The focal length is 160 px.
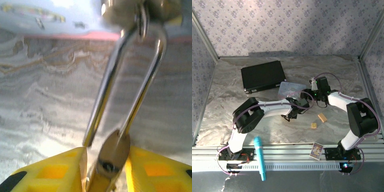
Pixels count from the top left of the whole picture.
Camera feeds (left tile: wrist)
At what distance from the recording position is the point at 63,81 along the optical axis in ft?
0.33

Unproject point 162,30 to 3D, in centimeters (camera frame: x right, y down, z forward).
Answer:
(3.3, -3.3, 7.7)

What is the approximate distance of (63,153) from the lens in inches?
3.17

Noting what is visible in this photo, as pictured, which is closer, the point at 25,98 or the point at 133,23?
the point at 133,23

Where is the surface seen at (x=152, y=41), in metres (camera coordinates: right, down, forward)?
(0.030, -0.029, 0.084)

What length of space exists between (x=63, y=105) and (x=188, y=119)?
0.07 meters

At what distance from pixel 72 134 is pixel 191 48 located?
85 millimetres

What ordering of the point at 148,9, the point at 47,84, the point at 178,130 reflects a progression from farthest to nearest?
1. the point at 47,84
2. the point at 178,130
3. the point at 148,9

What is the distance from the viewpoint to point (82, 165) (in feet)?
0.25

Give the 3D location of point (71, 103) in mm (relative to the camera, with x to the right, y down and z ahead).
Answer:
(-16, 5, 101)

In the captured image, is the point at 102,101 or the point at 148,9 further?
the point at 102,101

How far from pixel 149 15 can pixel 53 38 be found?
61mm

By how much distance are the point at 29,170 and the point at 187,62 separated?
0.09m

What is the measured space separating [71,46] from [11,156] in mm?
92

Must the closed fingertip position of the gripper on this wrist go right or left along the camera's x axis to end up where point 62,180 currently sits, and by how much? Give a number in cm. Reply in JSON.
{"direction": "left", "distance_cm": 1.8}

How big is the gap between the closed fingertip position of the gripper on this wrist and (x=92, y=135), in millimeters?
14

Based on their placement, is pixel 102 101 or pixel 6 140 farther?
pixel 6 140

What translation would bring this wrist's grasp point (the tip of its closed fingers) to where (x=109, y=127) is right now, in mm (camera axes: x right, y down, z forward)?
(3, -16, 2)

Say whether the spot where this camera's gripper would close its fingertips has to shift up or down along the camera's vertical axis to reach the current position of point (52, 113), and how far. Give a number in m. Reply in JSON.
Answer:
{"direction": "up", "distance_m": 0.024}

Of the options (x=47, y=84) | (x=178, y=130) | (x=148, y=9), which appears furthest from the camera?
(x=47, y=84)

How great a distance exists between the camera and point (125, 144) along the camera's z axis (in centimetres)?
8.4

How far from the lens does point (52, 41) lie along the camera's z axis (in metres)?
0.10

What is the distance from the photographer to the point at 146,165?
6.8cm

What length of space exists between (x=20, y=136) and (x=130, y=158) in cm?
8.2

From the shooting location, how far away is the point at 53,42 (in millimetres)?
101

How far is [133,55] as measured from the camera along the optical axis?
0.09 meters

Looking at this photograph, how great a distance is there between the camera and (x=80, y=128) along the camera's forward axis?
10.0 centimetres
